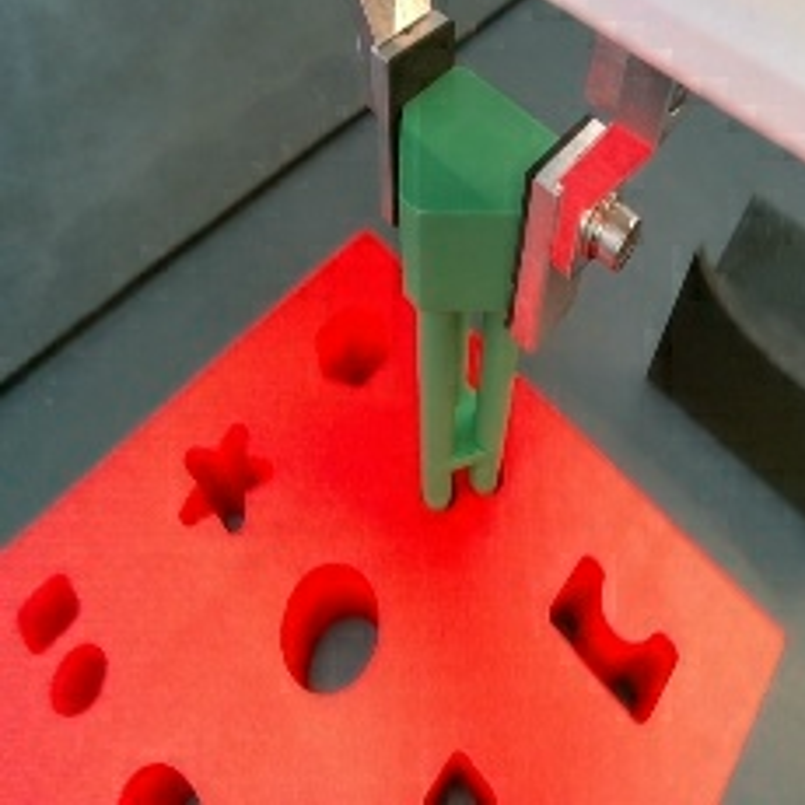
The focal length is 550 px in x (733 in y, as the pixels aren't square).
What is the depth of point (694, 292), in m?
0.251
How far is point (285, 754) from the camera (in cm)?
17.6
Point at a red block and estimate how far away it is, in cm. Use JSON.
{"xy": [246, 628], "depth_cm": 19.4}
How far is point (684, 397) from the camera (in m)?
0.285
